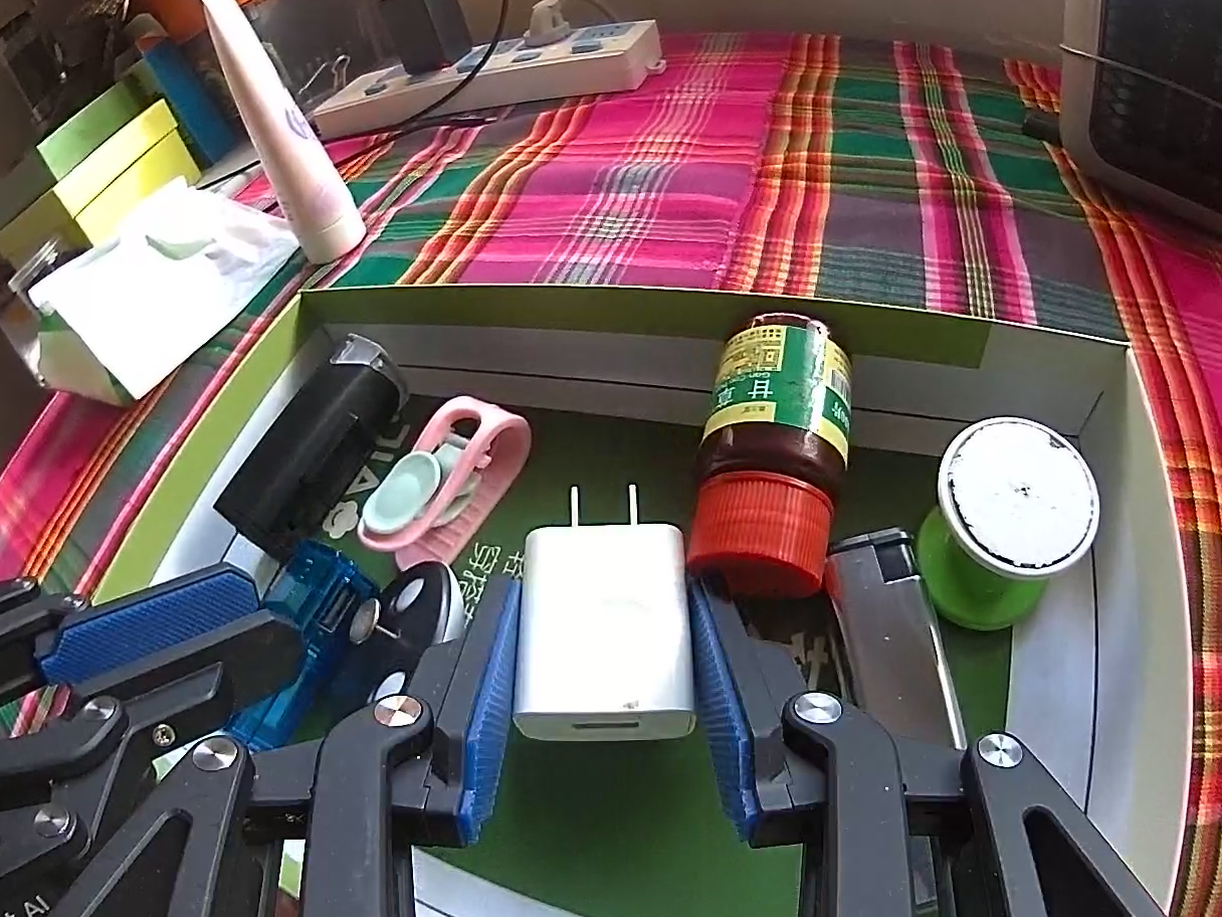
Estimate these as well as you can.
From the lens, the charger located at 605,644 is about 104 millimetres away.
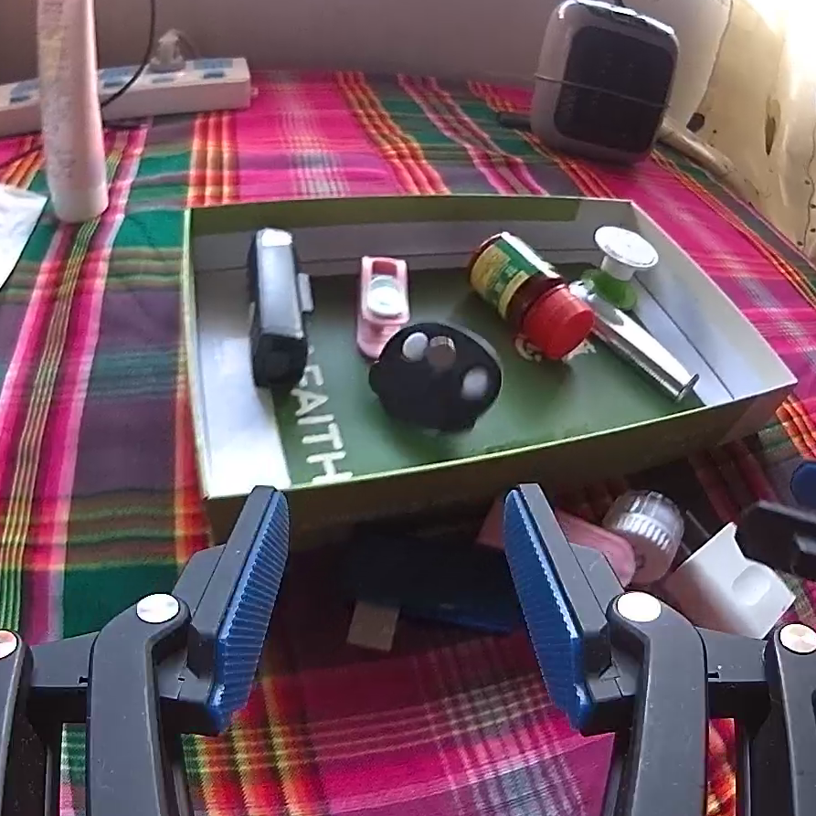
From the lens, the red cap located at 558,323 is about 220 millimetres away.
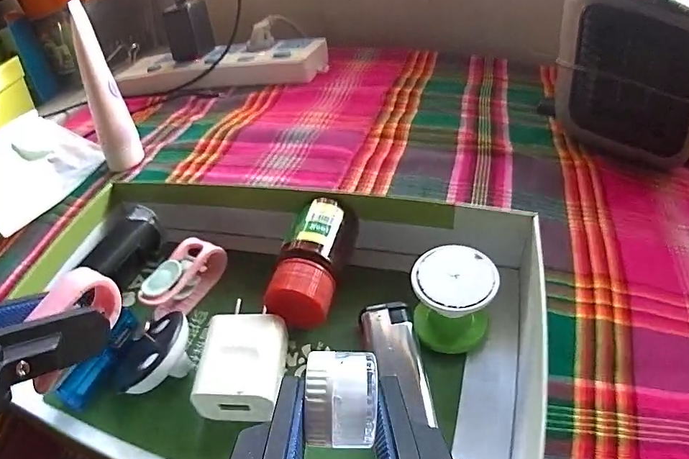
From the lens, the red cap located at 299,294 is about 175 millimetres away.
